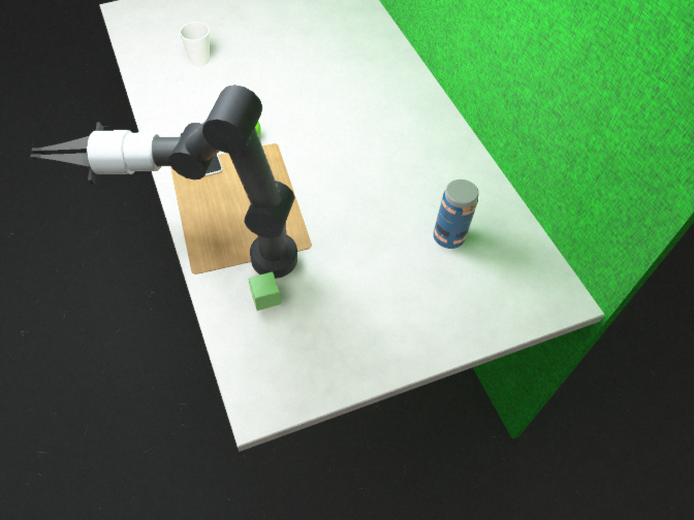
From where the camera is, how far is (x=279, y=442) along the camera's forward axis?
1735mm

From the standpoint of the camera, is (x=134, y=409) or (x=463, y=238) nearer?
(x=463, y=238)

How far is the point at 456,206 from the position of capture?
117.5 centimetres

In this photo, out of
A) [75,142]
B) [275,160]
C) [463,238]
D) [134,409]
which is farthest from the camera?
[134,409]

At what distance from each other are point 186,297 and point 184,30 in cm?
81.5

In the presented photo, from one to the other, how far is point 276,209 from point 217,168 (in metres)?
0.34

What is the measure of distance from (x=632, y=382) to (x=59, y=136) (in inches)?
82.27

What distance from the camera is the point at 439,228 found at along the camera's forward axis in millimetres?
1249

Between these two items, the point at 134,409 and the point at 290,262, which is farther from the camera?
the point at 134,409

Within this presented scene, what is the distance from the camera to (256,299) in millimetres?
1152

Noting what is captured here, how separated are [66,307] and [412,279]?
121.1 cm

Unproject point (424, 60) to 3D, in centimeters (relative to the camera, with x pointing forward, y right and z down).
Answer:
(158.3, 18.9, -48.6)

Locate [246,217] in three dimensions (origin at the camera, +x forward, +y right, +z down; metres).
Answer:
(1.087, -0.171, -0.073)

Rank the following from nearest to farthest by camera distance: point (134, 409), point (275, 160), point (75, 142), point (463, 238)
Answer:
point (75, 142) → point (463, 238) → point (275, 160) → point (134, 409)

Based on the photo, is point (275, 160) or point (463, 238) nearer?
point (463, 238)

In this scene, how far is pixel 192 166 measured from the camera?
1.11m

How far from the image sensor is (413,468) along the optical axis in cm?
171.6

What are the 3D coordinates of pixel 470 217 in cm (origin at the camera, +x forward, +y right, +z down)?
(120.6, 22.7, -7.9)

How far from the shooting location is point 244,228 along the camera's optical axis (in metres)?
1.29

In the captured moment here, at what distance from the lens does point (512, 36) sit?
48.06 inches

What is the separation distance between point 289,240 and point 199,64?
0.60 m

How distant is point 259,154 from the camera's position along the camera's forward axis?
0.99m

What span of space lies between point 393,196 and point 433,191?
8.4 centimetres
